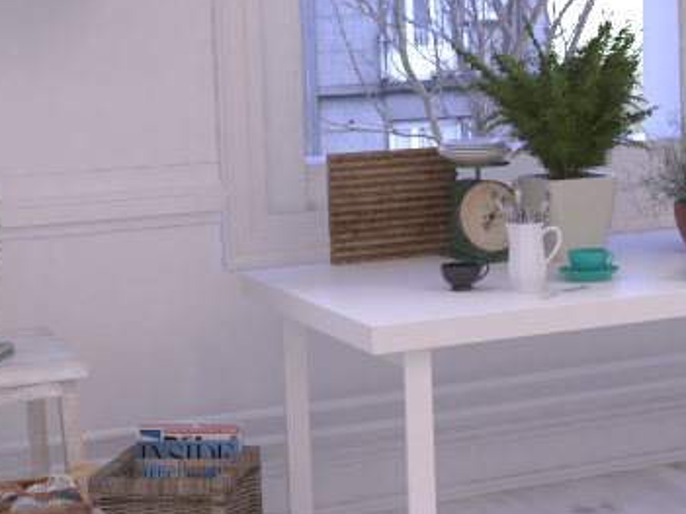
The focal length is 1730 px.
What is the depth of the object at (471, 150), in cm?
370.9
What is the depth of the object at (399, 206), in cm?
373.7
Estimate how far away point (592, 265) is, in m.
3.363
